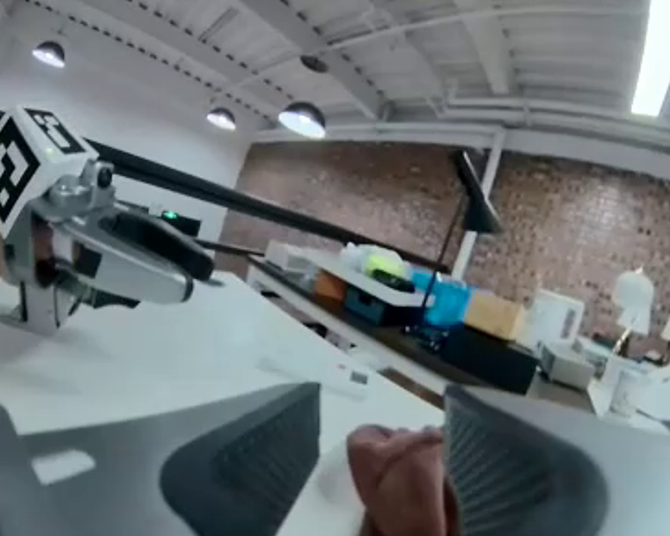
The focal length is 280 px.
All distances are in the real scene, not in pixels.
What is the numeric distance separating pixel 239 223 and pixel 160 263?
622.0 centimetres

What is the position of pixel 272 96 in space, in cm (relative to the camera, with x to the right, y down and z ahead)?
(-115.0, -293.2, 433.1)

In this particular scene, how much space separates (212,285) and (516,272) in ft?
8.420

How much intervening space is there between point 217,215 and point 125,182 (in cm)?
209.4

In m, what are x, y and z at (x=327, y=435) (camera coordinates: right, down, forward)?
(-0.011, 0.160, 0.245)

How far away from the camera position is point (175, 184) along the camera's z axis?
35.95 inches

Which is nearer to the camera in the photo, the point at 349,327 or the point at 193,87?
the point at 349,327

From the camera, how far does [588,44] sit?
1.206m

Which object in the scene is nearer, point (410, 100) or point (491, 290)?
point (491, 290)

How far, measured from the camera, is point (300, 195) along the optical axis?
463.2 centimetres

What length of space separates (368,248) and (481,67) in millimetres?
2596

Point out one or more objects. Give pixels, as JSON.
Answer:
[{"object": "cloth", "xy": [404, 522]}]

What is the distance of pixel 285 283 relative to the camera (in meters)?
0.941

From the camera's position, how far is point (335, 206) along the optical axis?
4.027 metres

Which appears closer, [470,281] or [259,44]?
[470,281]

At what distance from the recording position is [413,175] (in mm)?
3179

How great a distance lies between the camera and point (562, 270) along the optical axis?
1962 millimetres

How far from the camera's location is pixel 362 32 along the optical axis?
2329 mm
